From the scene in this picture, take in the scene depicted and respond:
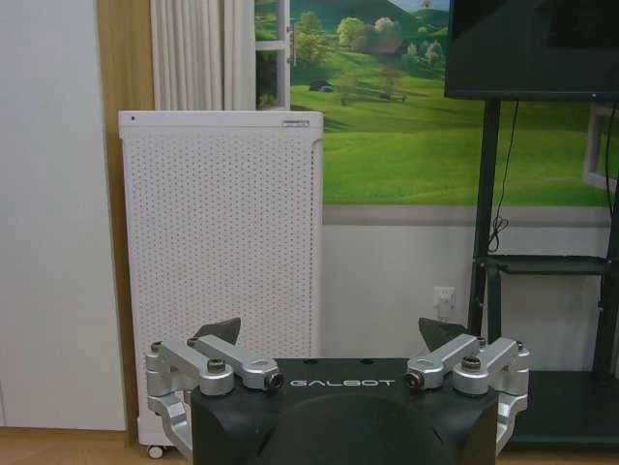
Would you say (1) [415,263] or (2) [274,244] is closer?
(2) [274,244]

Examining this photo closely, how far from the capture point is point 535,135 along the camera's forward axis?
4.803 ft

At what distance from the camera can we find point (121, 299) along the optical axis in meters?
1.153

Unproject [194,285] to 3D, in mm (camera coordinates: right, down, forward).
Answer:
(-328, 131, 1087)

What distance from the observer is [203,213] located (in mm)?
1050

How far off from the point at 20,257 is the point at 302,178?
86.8cm

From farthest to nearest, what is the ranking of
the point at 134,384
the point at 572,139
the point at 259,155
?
1. the point at 572,139
2. the point at 134,384
3. the point at 259,155

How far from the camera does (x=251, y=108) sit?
140.0 centimetres

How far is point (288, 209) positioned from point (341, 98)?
0.663 m

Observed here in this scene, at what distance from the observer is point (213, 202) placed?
3.424 ft

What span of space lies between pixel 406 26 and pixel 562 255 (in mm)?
1073

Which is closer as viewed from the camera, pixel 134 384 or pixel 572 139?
pixel 134 384

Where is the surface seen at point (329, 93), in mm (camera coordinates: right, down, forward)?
(74, -564, 1473)

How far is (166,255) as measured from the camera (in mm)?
1076

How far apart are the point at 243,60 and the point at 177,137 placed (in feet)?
1.602

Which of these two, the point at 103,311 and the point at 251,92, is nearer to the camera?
the point at 103,311

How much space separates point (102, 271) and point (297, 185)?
2.073 feet

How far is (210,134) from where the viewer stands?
3.318 ft

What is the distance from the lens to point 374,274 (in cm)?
158.8

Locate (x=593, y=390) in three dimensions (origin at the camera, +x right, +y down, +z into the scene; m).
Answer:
(1.088, 0.581, 1.454)

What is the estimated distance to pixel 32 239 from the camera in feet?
3.645

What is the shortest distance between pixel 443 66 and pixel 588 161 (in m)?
0.678

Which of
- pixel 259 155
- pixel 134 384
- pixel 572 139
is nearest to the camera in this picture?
pixel 259 155
